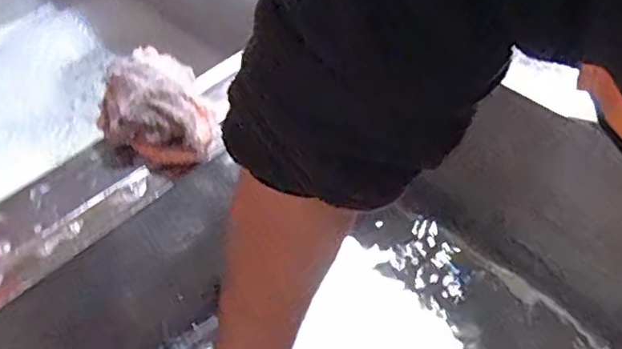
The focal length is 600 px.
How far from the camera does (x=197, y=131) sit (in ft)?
1.383

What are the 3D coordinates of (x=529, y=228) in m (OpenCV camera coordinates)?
(0.191, 0.047, 0.527)

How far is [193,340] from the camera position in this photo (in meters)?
0.481

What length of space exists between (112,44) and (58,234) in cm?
52.2

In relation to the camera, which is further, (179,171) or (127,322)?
(127,322)

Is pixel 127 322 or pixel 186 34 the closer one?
pixel 127 322

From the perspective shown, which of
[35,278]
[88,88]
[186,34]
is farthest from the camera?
[186,34]

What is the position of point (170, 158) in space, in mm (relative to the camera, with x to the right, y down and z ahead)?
(-103, -12, 435)

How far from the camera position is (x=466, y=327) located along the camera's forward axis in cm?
51.5

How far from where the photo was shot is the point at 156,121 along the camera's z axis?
1.377 feet

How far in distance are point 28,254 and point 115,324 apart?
4.59 inches

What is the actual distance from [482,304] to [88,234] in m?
0.328

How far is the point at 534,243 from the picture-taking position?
52.5 centimetres

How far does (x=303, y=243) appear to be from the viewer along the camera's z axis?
1.321 feet

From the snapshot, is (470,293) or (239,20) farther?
(239,20)

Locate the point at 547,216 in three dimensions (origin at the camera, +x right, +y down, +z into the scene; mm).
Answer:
(205, 37, 525)

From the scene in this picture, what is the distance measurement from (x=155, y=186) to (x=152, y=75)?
80 millimetres

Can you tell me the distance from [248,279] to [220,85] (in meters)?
0.173

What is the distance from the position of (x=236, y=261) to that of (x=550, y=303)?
28.1 centimetres

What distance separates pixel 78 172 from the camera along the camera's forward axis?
0.426m

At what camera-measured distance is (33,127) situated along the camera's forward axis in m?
0.759

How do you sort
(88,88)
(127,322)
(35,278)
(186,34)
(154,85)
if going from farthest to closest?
1. (186,34)
2. (88,88)
3. (127,322)
4. (154,85)
5. (35,278)

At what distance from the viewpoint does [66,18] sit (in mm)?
917
